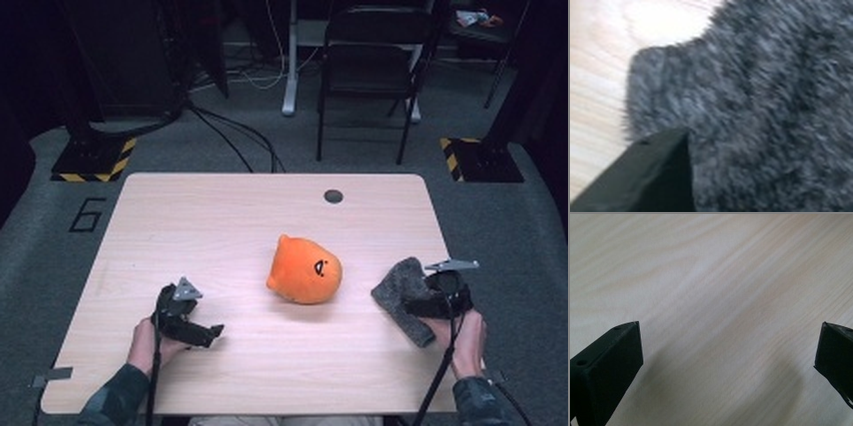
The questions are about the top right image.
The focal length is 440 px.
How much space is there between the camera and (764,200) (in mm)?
129

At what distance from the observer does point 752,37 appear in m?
0.139

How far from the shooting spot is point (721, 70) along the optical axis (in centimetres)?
14.5

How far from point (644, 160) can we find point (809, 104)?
6.1cm

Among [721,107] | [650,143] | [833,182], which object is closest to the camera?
[650,143]

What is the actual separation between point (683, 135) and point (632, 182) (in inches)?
0.80

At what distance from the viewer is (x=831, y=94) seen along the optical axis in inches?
4.92

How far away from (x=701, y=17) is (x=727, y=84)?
5.0 cm

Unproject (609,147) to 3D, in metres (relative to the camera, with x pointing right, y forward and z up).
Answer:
(-0.034, 0.167, -0.015)

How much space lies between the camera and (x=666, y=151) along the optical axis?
0.086 meters

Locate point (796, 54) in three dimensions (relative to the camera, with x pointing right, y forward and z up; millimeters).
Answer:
(25, 130, 15)

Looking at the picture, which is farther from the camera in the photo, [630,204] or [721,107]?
[721,107]

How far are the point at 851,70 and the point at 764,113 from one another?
0.094ft

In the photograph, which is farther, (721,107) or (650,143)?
(721,107)

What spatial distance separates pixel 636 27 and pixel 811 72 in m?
0.084

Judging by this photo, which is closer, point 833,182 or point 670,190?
point 670,190

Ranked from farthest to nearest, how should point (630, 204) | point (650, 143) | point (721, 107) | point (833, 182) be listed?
1. point (721, 107)
2. point (833, 182)
3. point (650, 143)
4. point (630, 204)

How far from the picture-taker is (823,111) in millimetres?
126

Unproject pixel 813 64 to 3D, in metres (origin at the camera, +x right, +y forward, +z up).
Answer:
(0.030, 0.129, 0.012)

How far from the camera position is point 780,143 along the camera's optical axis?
0.425ft

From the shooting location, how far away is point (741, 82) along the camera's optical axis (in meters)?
0.139

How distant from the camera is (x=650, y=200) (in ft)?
0.249
